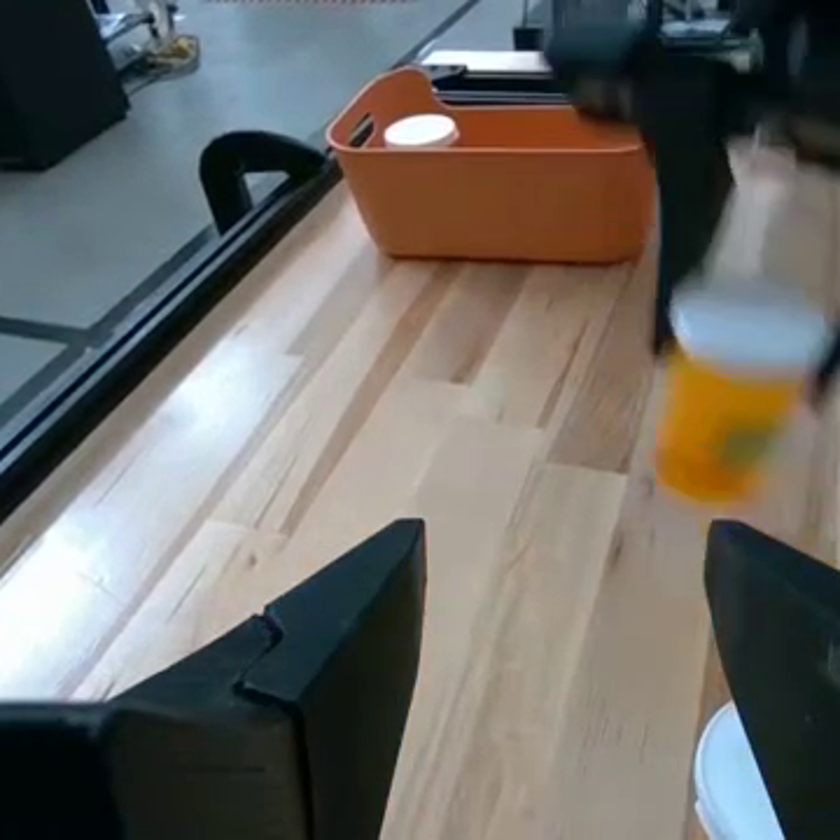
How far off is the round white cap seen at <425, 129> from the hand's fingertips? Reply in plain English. The round white cap seen at <425, 129> lies roughly 41.8 centimeters from the fingertips.
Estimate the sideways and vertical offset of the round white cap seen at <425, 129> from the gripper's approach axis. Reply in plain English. To center the round white cap seen at <425, 129> on the tool axis, the gripper moves 6.5 centimeters left and 6.9 centimeters up.
